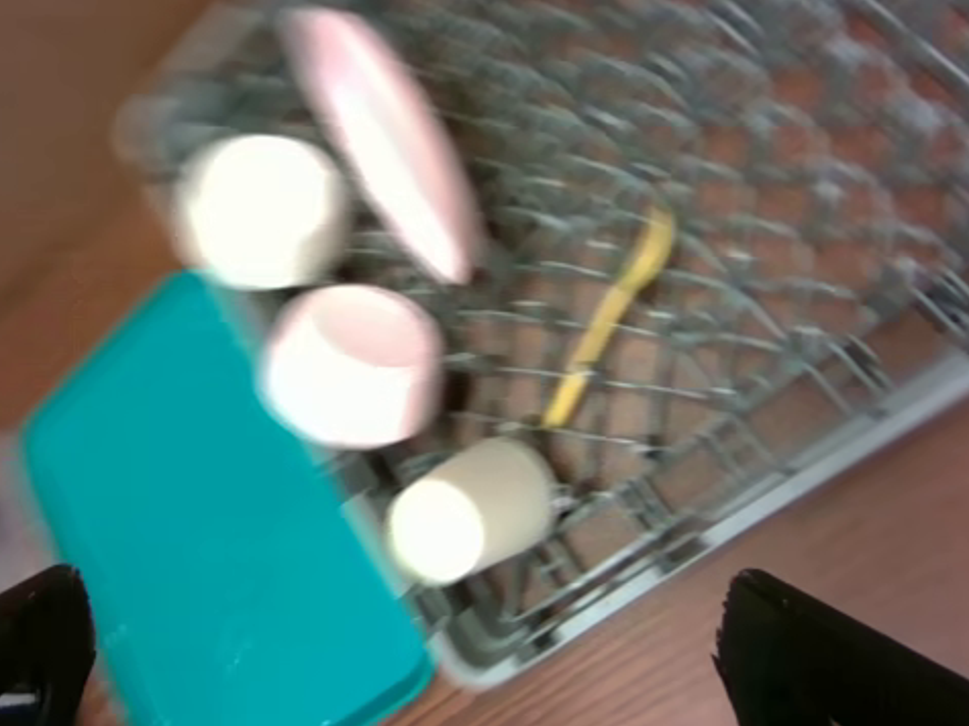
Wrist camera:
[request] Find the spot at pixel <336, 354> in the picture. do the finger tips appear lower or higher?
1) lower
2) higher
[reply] 1)
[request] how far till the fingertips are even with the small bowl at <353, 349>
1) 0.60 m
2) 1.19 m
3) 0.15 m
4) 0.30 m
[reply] 4)
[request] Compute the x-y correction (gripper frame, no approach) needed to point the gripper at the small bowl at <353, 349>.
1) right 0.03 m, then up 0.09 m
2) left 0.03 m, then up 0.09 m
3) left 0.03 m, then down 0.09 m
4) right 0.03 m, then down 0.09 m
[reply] 3)
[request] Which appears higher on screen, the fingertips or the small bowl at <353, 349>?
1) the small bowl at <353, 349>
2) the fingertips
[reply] 1)
